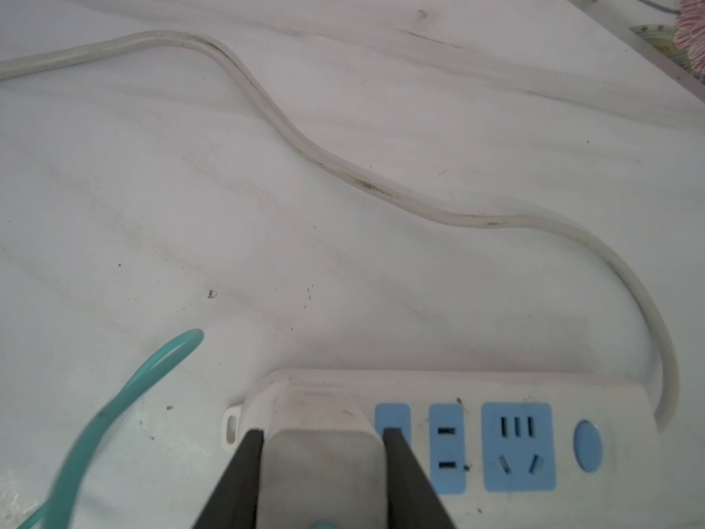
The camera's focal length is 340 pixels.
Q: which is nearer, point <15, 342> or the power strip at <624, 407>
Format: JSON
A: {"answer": "point <15, 342>"}
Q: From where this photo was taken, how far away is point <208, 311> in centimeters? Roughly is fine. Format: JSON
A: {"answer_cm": 16}
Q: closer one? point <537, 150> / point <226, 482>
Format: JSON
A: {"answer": "point <226, 482>"}
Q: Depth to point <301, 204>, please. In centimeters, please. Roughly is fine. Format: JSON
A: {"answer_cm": 18}
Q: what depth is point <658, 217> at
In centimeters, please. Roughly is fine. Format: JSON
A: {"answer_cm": 24}
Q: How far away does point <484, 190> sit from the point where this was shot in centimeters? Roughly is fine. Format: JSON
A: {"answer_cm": 21}
